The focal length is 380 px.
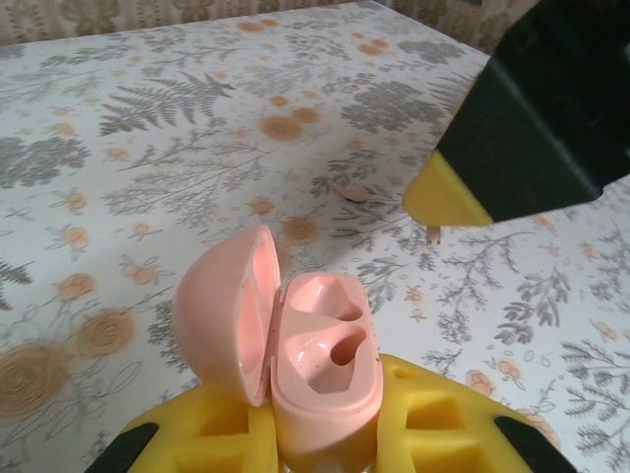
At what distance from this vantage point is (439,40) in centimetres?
67.3

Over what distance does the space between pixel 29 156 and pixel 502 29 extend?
74.0 centimetres

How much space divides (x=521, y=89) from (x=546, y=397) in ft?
0.66

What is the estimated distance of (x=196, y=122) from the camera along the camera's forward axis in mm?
372

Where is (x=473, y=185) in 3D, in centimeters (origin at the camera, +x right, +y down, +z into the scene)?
(5.6, -1.9, 13.9)

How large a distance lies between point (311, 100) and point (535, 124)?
0.35m

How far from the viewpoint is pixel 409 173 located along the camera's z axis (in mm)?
376

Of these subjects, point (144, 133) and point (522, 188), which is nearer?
point (522, 188)

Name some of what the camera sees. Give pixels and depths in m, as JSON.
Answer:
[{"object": "salmon-pink charging case", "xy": [320, 360], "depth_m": 0.077}]

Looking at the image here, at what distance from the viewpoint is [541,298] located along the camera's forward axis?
294 mm

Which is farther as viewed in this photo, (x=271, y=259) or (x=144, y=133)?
(x=144, y=133)

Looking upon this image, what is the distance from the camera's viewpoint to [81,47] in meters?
0.43

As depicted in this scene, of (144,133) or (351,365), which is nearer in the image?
(351,365)

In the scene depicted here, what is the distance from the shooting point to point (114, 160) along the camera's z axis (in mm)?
316

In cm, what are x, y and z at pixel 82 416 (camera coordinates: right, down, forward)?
(-11.6, 8.8, 18.7)

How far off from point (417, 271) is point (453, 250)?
0.04 m

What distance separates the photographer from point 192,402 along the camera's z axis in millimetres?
70

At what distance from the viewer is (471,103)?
0.423 feet
